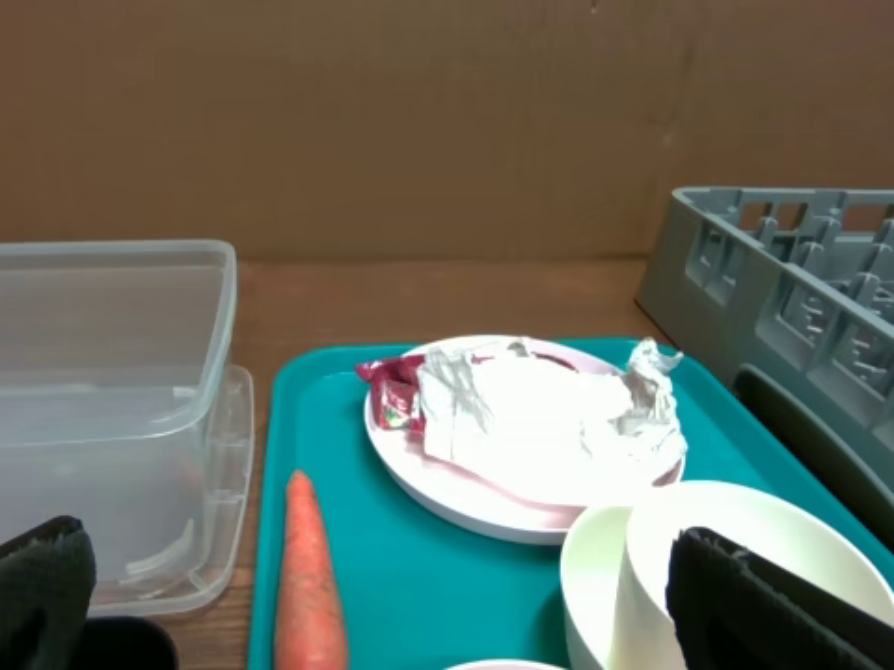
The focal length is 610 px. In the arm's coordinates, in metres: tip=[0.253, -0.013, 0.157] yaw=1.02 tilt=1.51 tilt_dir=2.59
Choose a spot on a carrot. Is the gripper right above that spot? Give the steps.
Carrot: pixel (310, 620)
Going straight down, the gripper lands: below the picture
Offset right in the picture ≈ -0.022 m
Offset up in the picture ≈ 0.083 m
Picture right, in the arm's axes = (cos(yaw), sin(yaw)) = (cos(1.02), sin(1.02)) = (0.523, 0.852)
Picture up, in the arm's axes = (-sin(yaw), cos(yaw)) = (-0.852, 0.523)
Move = offset right * picture right + offset up * picture up = -0.022 * (0.523, 0.852) + 0.083 * (-0.852, 0.523) = (-0.082, 0.025) m
New position = tip + move = (0.253, -0.013) + (-0.082, 0.025) = (0.171, 0.012) m
Length of the move = sqrt((-0.082)^2 + 0.025^2) = 0.086 m
Lined up (within 0.02 m)? 0.086 >= 0.02, so no
